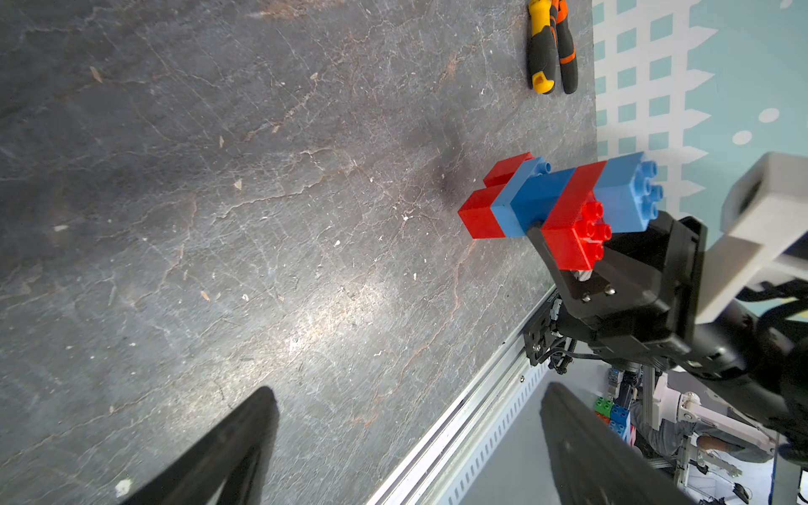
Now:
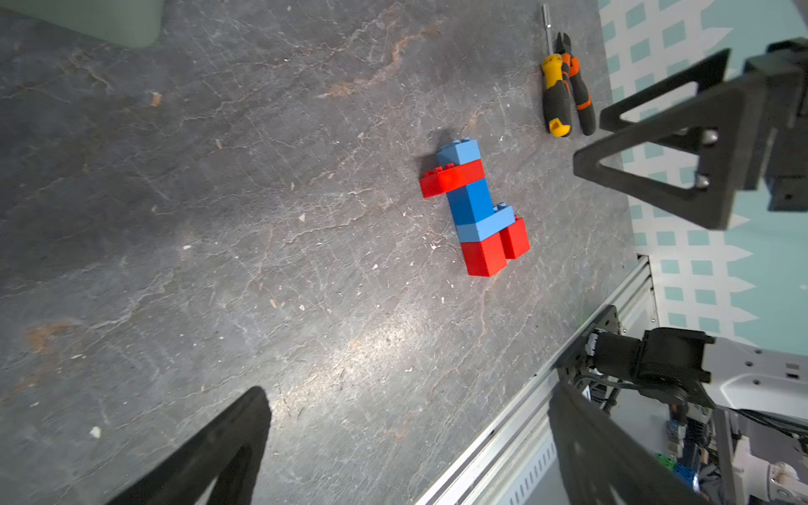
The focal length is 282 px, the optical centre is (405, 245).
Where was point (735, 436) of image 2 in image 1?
[657, 373]
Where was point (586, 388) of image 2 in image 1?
[548, 349]
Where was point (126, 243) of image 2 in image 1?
out of view
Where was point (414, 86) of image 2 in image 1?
[383, 15]
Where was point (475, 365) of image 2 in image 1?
[447, 340]
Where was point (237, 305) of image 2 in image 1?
[152, 302]
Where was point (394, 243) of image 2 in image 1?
[360, 214]
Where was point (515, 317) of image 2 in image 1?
[488, 288]
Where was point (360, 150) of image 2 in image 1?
[314, 96]
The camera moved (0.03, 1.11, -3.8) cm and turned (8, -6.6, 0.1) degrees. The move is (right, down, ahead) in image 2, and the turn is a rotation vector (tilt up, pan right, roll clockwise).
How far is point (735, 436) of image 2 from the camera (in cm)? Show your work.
In image 1: (657, 373)
Lens distortion: small, but non-square pixels can throw off triangulation
Estimated depth: about 97.7 cm
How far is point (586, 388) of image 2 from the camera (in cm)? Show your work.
In image 1: (548, 349)
Lens distortion: small, but non-square pixels can throw off triangulation
Estimated depth: about 47.1 cm
